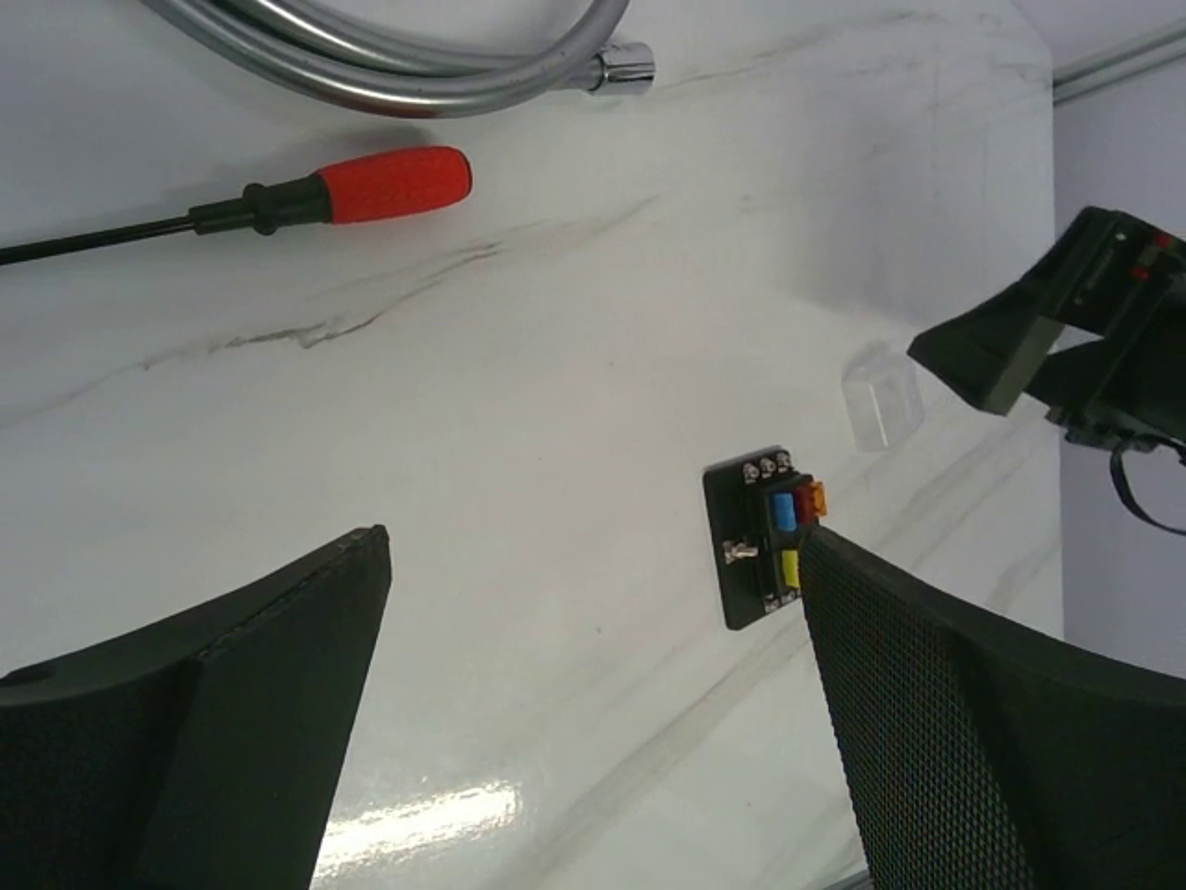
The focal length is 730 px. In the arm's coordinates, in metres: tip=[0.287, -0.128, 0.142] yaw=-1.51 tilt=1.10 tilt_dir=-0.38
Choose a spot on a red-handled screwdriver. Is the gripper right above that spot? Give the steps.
Red-handled screwdriver: pixel (414, 180)
Going straight down, the gripper lands at: (327, 519)
Error right in the image ~ 0.020 m
Error up in the image ~ 0.120 m
Image right, in the arm's axes = (cos(yaw), sin(yaw)) = (cos(-1.51), sin(-1.51)) = (0.061, -0.998)
Image up, in the arm's axes = (-sin(yaw), cos(yaw)) = (0.998, 0.061)
Move = error right * image right + error up * image up = 0.020 * (0.061, -0.998) + 0.120 * (0.998, 0.061) = (0.121, -0.013) m
Goal = tip + move = (0.287, -0.128) + (0.121, -0.013) = (0.408, -0.141) m
Length of the move = sqrt(0.121**2 + (-0.013)**2) = 0.122 m
Lined up (within 0.02 m)? 0.122 >= 0.02, so no
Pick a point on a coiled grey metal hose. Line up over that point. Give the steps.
Coiled grey metal hose: pixel (299, 45)
Going straight down, the gripper lands at: (327, 519)
Error right in the image ~ -0.018 m
Error up in the image ~ 0.157 m
Image right, in the arm's axes = (cos(yaw), sin(yaw)) = (cos(-1.51), sin(-1.51)) = (0.061, -0.998)
Image up, in the arm's axes = (-sin(yaw), cos(yaw)) = (0.998, 0.061)
Move = error right * image right + error up * image up = -0.018 * (0.061, -0.998) + 0.157 * (0.998, 0.061) = (0.156, 0.028) m
Goal = tip + move = (0.287, -0.128) + (0.156, 0.028) = (0.443, -0.100) m
Length of the move = sqrt(0.156**2 + 0.028**2) = 0.158 m
Lined up to begin with (within 0.02 m)? 0.158 >= 0.02, so no
